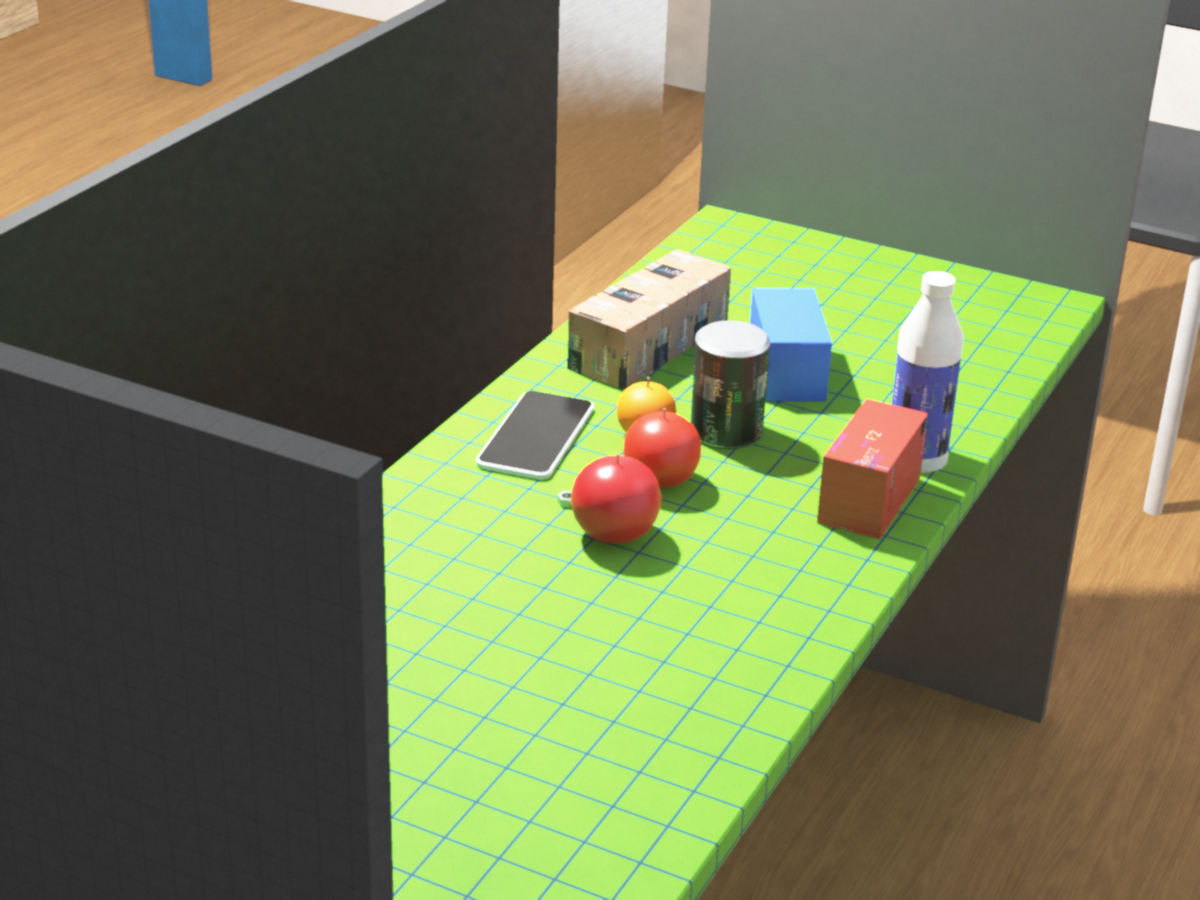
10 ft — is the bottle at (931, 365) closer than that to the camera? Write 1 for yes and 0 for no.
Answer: 1
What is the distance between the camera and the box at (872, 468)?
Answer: Around 6.2 ft.
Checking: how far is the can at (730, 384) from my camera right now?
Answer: Around 6.7 ft.
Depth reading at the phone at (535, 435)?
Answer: Around 6.8 ft.
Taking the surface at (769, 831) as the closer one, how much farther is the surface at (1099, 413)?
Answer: Around 3.0 ft.
